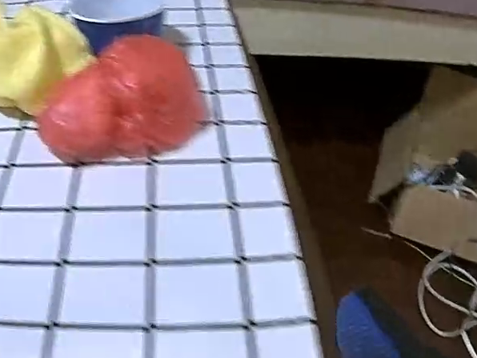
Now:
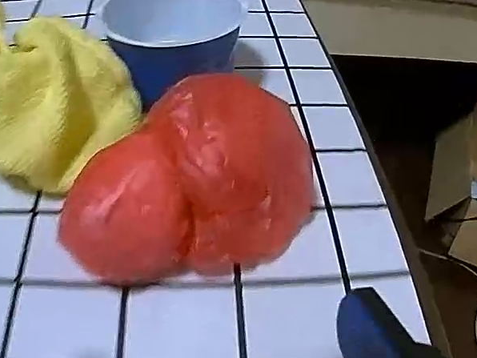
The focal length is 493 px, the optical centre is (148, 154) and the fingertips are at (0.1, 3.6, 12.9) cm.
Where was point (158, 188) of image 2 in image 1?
[97, 96]
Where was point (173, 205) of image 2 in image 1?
[106, 106]
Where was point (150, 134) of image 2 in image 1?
[94, 67]
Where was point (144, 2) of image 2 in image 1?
out of view
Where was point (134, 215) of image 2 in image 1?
[82, 111]
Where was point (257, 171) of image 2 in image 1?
[161, 89]
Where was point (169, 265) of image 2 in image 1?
[102, 143]
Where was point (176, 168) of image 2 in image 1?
[109, 85]
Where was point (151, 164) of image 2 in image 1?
[93, 83]
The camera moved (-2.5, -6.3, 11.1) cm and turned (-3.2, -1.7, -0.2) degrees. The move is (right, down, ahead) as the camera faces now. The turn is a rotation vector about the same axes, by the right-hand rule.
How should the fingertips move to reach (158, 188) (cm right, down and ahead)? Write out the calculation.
Match in image 1: (97, 96)
Lens distortion: small
Corrected for the turn = (97, 96) rotated by (3.2, 1.7, 0.2) degrees = (112, 68)
Parallax in y = 68 - 188 = -120 px
Pixels from centre = 68 - 154 = -86 px
Depth = (focal length * move down - pixels from centre * move ahead) / parallax = (493 * (-6.3) - (-86) * 11.1) / (-120) = (-3105.9 - (-954.6)) / (-120) = -2151.3 / (-120) = 17.9 cm
Right of the camera = (x - centre x) * depth / focal length = (158 - 148) * 17.9 / 493 = 0.4 cm
Down from the camera = (y - centre y) * depth / focal length = (188 - 154) * 17.9 / 493 = 1.2 cm
From the fingertips = (right, down, depth) - fingertips = (0.4, 1.2, 17.9) - (0.1, 3.6, 12.9) = (0.3, -2.4, 5.0) cm
Would the fingertips close on that exact spot? no
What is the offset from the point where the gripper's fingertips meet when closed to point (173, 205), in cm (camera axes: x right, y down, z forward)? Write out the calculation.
Match in image 1: (106, 106)
Lens distortion: small
Corrected for the turn = (106, 106) rotated by (3.2, 1.7, 0.2) degrees = (121, 78)
Parallax in y = 78 - 205 = -127 px
Pixels from centre = 78 - 154 = -76 px
Depth = (focal length * move down - pixels from centre * move ahead) / parallax = (493 * (-6.3) - (-76) * 11.1) / (-127) = (-3105.9 - (-843.6)) / (-127) = -2262.3 / (-127) = 17.8 cm
Right of the camera = (x - centre x) * depth / focal length = (173 - 148) * 17.8 / 493 = 0.9 cm
Down from the camera = (y - centre y) * depth / focal length = (205 - 154) * 17.8 / 493 = 1.8 cm
From the fingertips = (right, down, depth) - fingertips = (0.9, 1.8, 17.8) - (0.1, 3.6, 12.9) = (0.8, -1.8, 4.9) cm
Would the fingertips close on that exact spot? no
